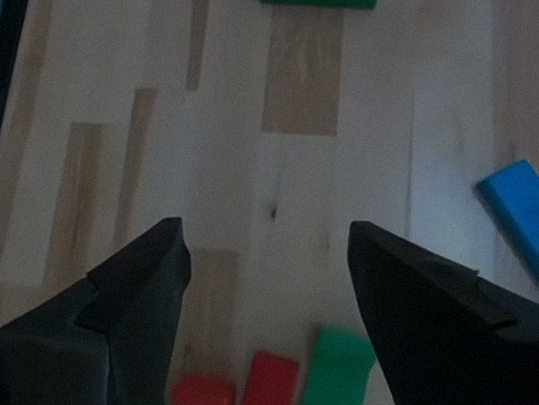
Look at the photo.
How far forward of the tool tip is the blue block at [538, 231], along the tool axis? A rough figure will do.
106 millimeters
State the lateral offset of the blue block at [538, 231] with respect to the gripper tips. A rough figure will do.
147 millimeters to the right
